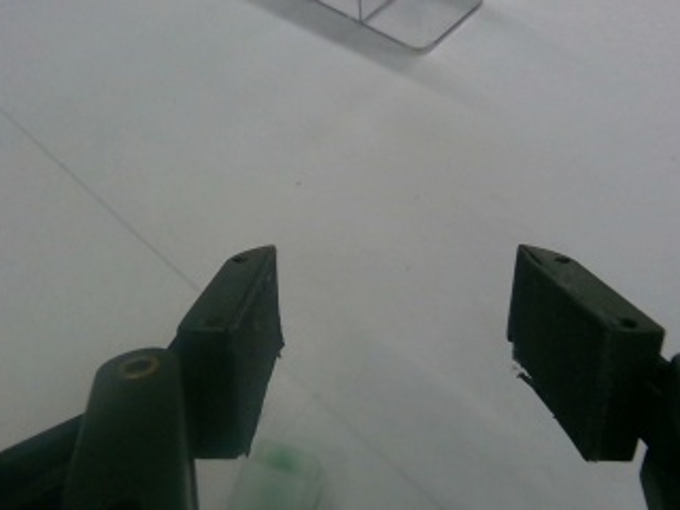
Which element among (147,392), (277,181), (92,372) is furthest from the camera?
(277,181)

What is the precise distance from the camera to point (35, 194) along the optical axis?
0.220 m

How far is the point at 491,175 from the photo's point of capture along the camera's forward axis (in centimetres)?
19.9

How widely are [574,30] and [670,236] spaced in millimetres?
127

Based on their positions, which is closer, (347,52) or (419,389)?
(419,389)

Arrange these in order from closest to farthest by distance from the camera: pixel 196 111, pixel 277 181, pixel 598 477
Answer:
1. pixel 598 477
2. pixel 277 181
3. pixel 196 111

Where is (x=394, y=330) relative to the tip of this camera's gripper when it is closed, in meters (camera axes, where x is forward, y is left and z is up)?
(0.058, -0.008, -0.019)

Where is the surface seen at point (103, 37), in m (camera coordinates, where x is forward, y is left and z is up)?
(0.273, 0.139, 0.128)

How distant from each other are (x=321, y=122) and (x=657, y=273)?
157mm

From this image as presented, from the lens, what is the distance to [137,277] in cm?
19.1

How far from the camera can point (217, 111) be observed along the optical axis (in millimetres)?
234

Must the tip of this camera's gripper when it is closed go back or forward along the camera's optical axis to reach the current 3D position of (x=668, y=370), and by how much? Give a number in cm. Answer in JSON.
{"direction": "back", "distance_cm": 4.5}

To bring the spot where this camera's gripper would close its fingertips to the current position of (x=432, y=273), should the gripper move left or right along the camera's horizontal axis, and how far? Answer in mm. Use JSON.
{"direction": "right", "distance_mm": 24}

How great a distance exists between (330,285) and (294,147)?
2.92 inches

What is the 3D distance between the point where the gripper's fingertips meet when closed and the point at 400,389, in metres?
0.062

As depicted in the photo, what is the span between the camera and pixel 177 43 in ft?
0.861

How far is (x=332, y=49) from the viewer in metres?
0.247

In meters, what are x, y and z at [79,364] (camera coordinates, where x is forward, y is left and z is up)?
(0.176, 0.098, -0.041)

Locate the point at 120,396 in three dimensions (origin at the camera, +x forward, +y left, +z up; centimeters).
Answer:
(6.3, 3.0, -1.9)

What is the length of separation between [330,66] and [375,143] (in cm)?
5.9

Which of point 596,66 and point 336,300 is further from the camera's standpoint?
point 596,66

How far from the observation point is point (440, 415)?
0.155 metres

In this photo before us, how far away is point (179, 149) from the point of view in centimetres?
22.4

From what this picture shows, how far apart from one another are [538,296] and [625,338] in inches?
0.87

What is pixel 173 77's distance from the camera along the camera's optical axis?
0.250 metres

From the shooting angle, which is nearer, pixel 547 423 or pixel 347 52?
pixel 547 423

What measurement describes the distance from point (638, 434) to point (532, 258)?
3.6 cm
